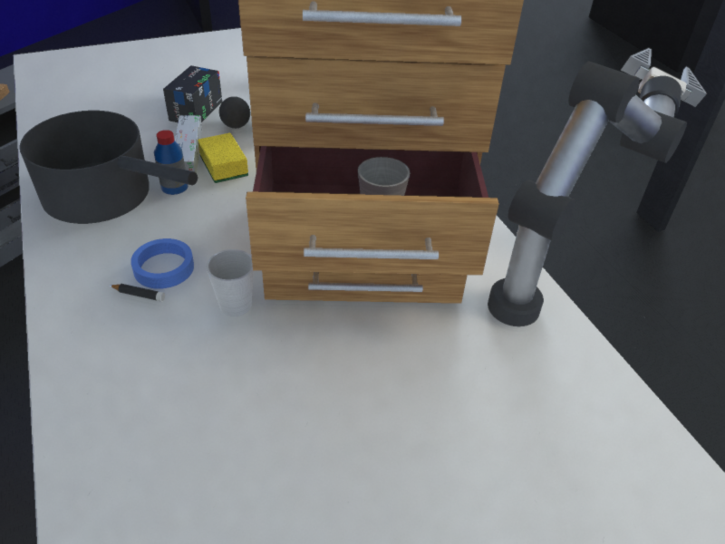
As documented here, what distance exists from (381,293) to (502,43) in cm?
42.2

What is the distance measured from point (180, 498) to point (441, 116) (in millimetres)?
573

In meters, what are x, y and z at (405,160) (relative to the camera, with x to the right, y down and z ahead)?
(0.066, -0.170, 1.000)

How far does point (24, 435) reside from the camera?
1653 millimetres

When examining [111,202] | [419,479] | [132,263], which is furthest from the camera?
[111,202]

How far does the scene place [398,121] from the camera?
2.623 ft

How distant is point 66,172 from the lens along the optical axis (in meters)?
1.081

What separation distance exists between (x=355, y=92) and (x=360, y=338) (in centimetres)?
36.8

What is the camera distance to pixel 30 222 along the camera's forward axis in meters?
1.155

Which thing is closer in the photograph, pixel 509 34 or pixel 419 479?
pixel 509 34

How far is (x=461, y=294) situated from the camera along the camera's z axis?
1024 mm

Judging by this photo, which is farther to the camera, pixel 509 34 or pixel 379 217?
pixel 379 217

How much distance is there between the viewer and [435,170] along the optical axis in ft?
3.321

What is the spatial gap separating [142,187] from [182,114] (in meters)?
0.272

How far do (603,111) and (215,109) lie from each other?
0.904 meters

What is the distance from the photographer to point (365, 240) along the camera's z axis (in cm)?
84.6

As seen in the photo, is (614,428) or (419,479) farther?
(614,428)

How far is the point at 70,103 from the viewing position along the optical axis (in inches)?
57.63

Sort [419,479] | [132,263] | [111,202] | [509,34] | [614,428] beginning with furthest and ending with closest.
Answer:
1. [111,202]
2. [132,263]
3. [614,428]
4. [419,479]
5. [509,34]

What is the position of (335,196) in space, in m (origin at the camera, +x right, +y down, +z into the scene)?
(-0.033, -0.093, 0.805)

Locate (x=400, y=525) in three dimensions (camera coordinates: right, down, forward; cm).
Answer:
(4.5, 30.1, 77.4)

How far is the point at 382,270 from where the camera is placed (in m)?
0.882

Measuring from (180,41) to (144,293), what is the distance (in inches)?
38.03
